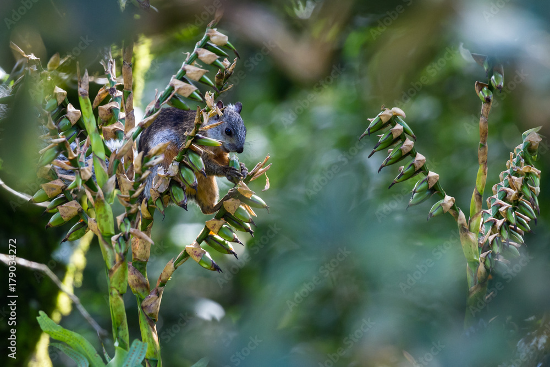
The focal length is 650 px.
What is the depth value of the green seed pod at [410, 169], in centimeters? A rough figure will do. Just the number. 67
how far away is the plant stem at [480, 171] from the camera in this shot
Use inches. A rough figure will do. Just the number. 27
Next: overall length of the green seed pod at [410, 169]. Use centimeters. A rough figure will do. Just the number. 5
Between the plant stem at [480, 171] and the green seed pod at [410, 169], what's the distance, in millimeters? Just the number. 83
